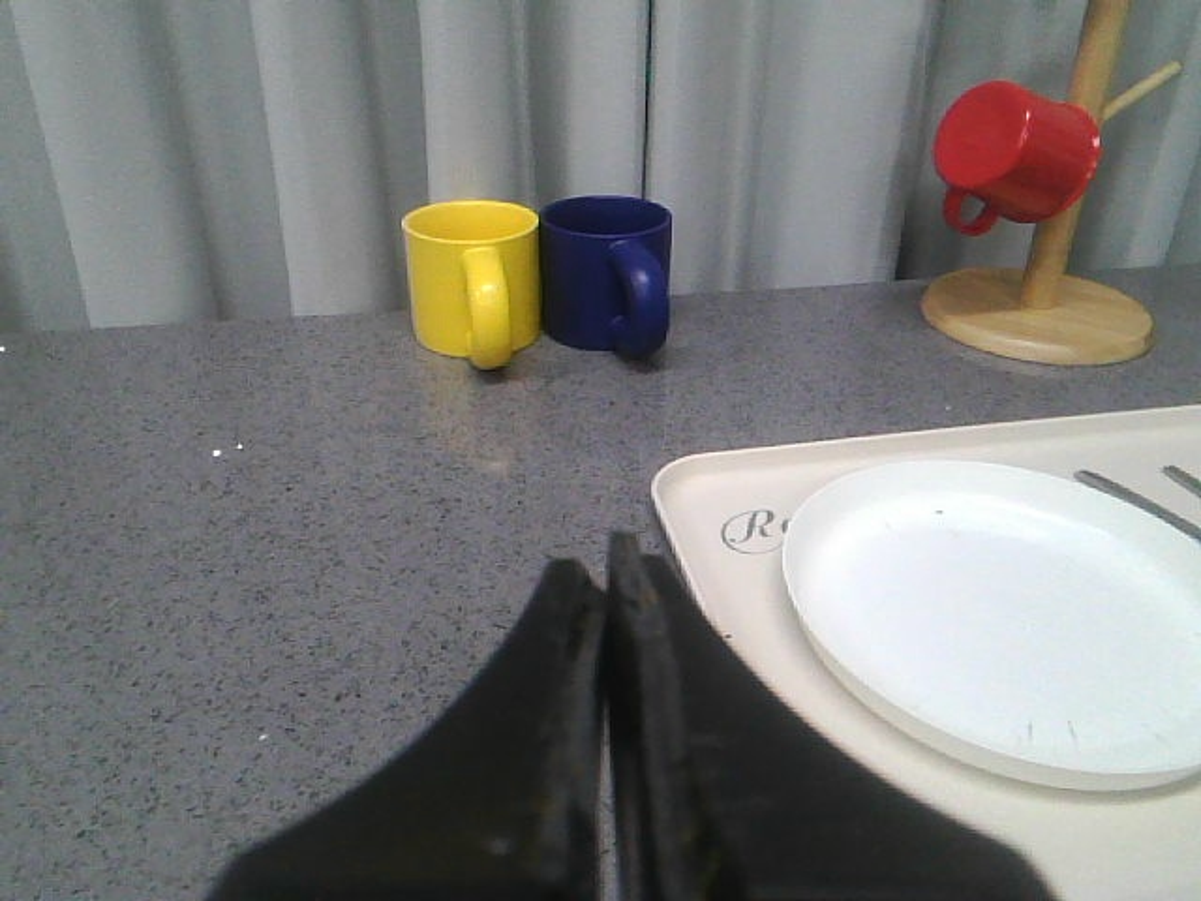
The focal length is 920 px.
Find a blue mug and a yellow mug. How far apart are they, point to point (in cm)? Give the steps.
Blue mug: pixel (607, 244), depth ≈ 57.1 cm
Yellow mug: pixel (470, 248), depth ≈ 56.3 cm
Gap across the image ≈ 8.4 cm
Depth gap = 57.1 − 56.3 = 0.8 cm
Total distance = √(gap across the image² + depth gap²) = √(8.4² + 0.8²) = 8.4 cm
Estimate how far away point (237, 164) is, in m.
0.633
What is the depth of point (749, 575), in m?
0.410
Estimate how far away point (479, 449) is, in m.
0.503
